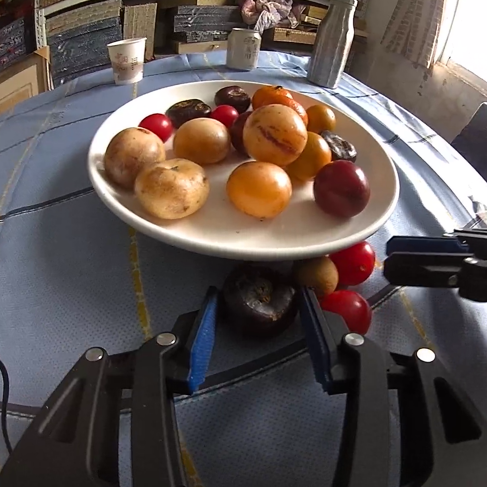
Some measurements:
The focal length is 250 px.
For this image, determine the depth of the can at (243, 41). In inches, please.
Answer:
about 14.2 in
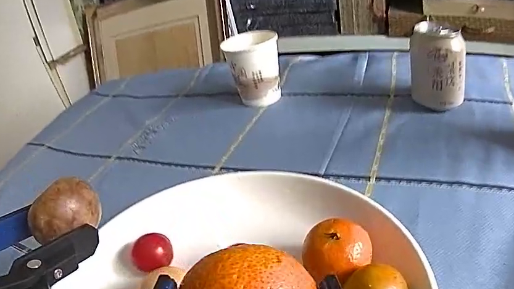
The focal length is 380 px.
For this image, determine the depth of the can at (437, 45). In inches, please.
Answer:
about 13.4 in
